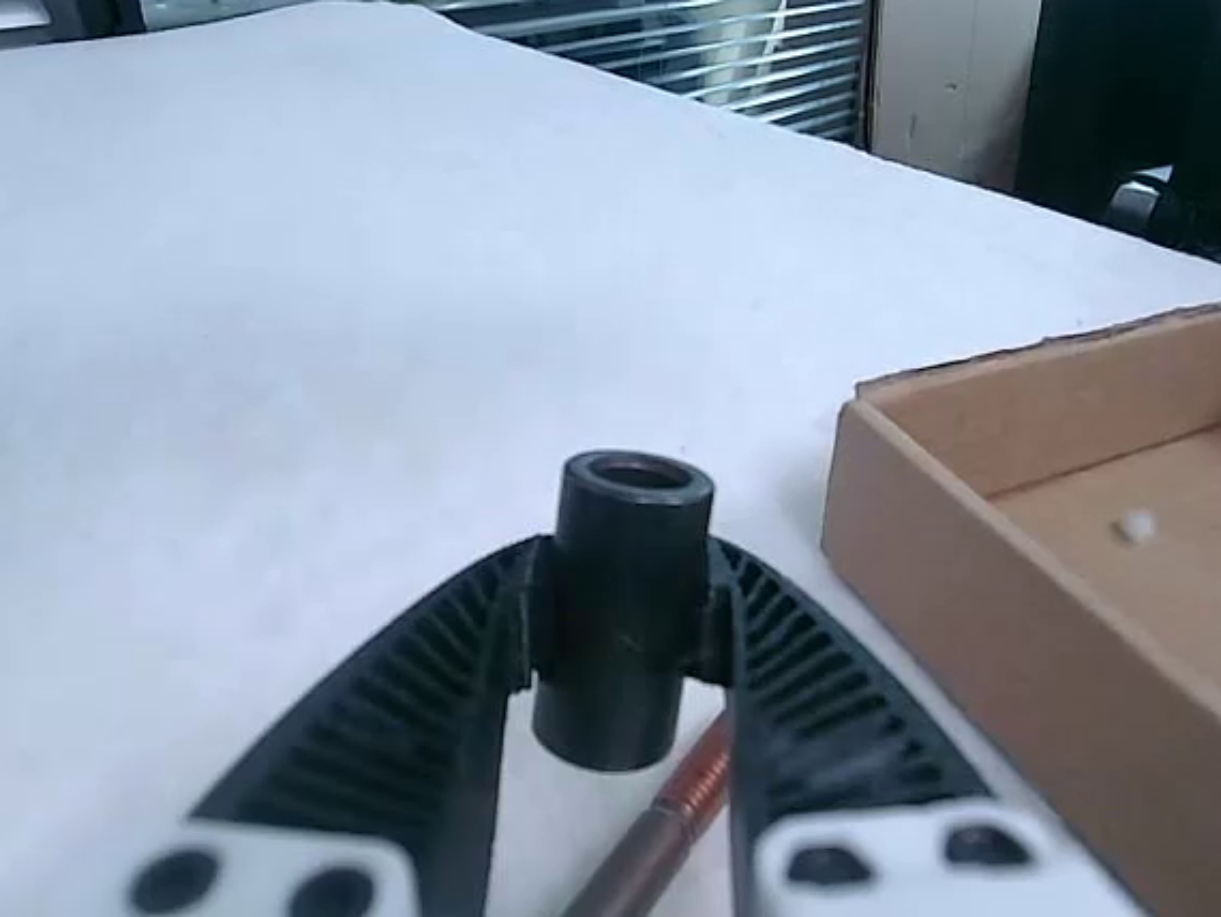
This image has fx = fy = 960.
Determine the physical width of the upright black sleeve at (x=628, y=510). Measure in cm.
Just about 2.2 cm.

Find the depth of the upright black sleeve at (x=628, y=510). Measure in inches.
Roughly 4.5 in.

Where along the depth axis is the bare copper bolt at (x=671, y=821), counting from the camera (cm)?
The camera is 14.6 cm from the bare copper bolt at (x=671, y=821).

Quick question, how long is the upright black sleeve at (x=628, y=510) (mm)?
Estimated 41 mm.

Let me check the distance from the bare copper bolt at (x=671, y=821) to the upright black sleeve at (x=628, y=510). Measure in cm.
6.0 cm or so.

